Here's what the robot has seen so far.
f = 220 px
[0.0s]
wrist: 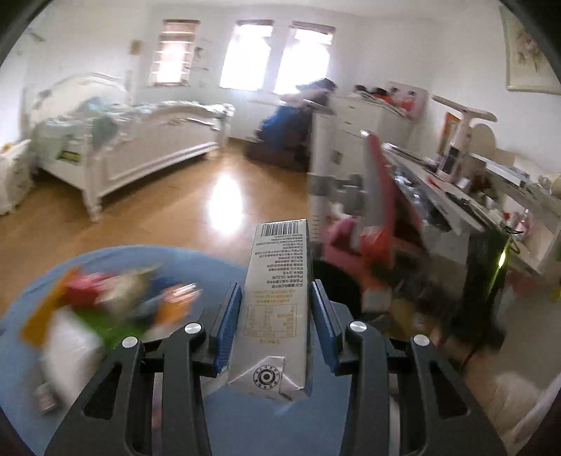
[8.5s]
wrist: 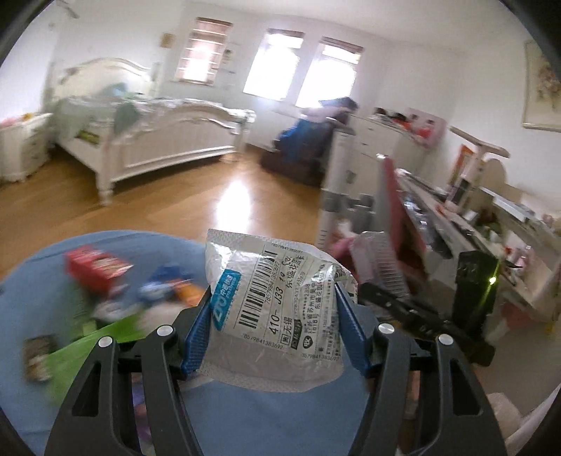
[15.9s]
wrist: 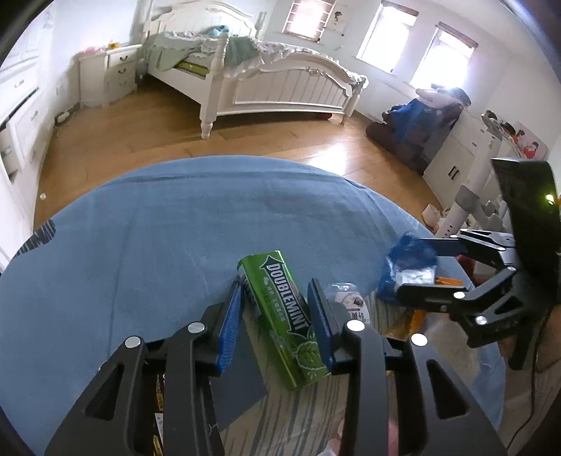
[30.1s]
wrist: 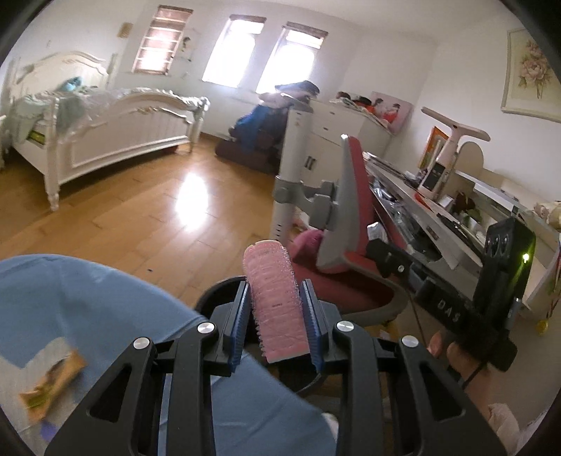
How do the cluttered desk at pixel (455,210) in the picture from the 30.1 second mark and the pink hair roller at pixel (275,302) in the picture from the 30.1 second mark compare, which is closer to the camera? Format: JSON {"estimate": "pink hair roller"}
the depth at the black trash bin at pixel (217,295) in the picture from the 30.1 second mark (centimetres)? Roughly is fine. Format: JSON {"estimate_cm": 41}
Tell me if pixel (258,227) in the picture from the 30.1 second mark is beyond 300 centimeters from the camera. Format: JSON {"estimate": false}
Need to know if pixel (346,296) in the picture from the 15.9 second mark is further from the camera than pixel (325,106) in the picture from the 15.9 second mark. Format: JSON {"estimate": false}
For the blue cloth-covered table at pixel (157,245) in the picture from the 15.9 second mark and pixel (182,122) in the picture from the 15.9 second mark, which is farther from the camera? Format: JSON {"estimate": "pixel (182,122) in the picture from the 15.9 second mark"}
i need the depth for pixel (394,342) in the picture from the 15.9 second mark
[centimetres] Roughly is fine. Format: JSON {"estimate_cm": 7}
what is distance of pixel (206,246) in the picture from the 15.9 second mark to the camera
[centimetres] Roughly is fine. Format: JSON {"estimate_cm": 14}
